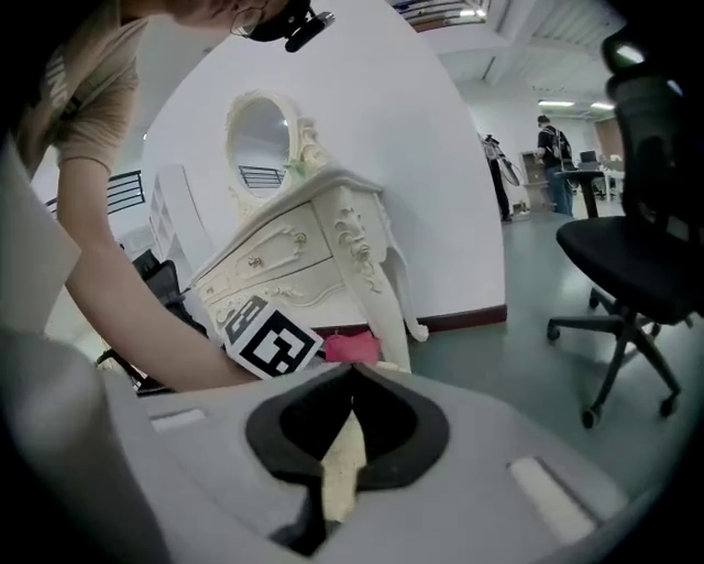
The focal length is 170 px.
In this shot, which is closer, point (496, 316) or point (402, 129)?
point (402, 129)

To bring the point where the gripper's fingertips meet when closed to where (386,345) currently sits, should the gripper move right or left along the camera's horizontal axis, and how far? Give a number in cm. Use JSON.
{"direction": "right", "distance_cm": 8.4}

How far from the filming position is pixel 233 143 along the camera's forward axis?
28.08 inches

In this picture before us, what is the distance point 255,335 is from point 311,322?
1074 mm

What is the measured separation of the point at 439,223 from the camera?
61.5 cm

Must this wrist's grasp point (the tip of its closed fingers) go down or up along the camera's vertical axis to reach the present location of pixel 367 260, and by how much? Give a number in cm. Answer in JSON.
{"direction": "up", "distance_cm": 9.0}

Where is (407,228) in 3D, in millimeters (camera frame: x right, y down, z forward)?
(230, -215, 672)

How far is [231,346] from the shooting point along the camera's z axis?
120 millimetres

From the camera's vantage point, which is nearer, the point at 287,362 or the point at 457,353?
the point at 287,362

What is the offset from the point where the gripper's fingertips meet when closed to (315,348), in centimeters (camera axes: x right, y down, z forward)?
(-3.2, 1.8, 5.3)

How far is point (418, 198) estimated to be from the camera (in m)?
0.60

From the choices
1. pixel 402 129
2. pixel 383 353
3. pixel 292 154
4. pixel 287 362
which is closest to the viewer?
pixel 287 362

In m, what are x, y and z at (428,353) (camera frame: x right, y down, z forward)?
(0.363, 0.359, 0.724)

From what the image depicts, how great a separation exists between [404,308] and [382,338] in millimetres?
402

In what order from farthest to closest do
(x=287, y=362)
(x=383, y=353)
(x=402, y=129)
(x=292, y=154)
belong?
(x=292, y=154)
(x=402, y=129)
(x=383, y=353)
(x=287, y=362)

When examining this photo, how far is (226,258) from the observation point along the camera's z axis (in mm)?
476

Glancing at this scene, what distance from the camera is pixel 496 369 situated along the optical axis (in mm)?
485

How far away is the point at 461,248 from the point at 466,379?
21.12 inches

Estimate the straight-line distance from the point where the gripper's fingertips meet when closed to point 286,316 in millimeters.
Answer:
73

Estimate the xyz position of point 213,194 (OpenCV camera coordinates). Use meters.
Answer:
(-1.069, -0.648, 0.962)

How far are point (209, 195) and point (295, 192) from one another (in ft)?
4.41

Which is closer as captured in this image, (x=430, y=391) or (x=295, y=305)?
(x=430, y=391)

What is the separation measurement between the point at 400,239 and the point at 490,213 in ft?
1.28

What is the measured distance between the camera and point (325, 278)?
14.25 inches

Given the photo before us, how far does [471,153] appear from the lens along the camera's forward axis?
0.45 m

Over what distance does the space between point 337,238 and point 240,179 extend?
962mm

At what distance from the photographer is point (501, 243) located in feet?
1.81
